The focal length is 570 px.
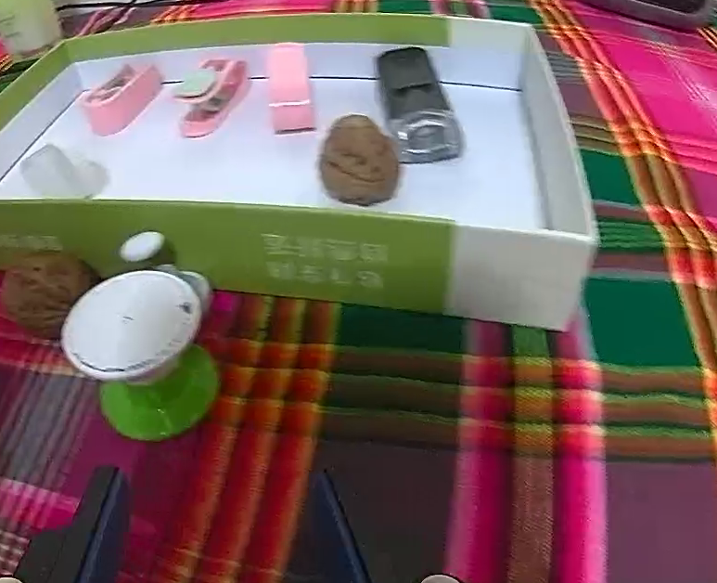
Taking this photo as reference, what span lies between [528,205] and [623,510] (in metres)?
0.11

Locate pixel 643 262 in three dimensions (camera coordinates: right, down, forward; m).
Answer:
(0.099, -0.011, 0.180)

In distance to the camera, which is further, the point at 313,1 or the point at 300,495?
the point at 313,1

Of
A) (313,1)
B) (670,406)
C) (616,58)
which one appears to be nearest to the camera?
(670,406)

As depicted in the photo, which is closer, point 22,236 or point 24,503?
point 24,503

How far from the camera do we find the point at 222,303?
170 millimetres

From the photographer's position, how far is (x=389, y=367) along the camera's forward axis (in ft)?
0.50

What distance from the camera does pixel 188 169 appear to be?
22.1cm

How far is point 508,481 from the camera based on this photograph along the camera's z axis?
0.13m

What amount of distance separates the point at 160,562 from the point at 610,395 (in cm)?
12.4

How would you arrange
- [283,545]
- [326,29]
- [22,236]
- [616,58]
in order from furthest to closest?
[616,58] → [326,29] → [22,236] → [283,545]

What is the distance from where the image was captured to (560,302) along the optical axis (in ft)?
0.50

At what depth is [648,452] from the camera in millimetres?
134

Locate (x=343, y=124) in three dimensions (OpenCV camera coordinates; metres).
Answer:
(-0.003, -0.055, 0.186)

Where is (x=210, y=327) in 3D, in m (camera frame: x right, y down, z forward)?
(-0.044, 0.010, 0.164)

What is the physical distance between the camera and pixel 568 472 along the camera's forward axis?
131 mm

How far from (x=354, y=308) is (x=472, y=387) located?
0.137 ft

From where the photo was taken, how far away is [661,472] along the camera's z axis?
0.425 ft

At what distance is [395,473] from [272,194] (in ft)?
0.38

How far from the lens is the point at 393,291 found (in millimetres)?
161

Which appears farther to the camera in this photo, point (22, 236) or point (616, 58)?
point (616, 58)

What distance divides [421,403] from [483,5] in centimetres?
31.5

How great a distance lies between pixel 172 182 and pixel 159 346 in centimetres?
11.4
